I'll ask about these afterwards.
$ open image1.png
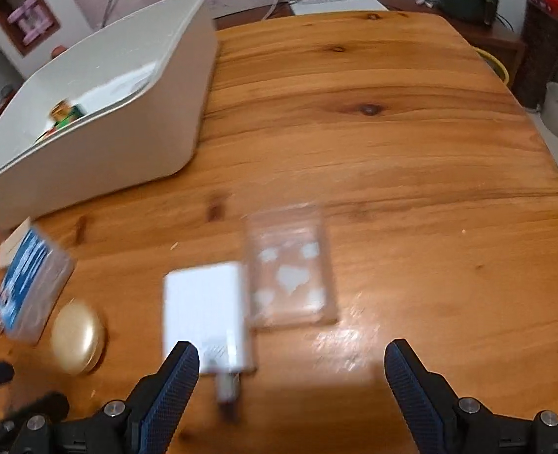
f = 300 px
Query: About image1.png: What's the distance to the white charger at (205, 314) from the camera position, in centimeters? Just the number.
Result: 13.9
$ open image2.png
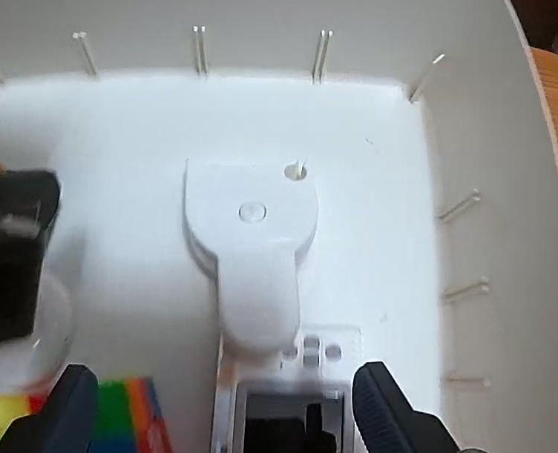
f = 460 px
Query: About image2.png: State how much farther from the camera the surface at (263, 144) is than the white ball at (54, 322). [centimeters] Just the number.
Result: 4.6
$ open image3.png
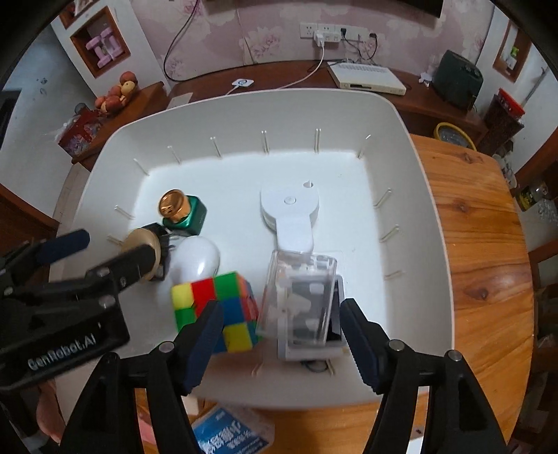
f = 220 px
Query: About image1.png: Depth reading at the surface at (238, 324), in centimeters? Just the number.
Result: 13.6
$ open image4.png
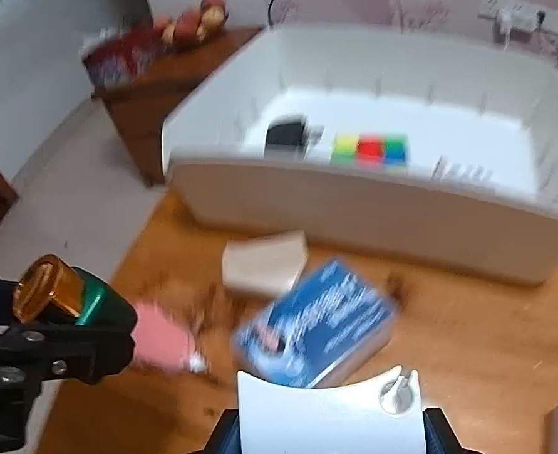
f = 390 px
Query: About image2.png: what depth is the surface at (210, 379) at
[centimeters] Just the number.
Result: 17.4
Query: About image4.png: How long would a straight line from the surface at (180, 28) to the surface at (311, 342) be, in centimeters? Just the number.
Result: 115.3
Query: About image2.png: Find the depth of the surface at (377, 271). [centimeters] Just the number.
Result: 19.4
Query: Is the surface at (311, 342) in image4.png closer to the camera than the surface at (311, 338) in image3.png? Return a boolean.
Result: False
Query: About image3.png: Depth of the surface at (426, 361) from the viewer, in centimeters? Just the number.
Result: 6.4
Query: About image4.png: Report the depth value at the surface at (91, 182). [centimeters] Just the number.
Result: 159.6
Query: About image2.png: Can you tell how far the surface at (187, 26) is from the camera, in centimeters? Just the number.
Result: 18.8
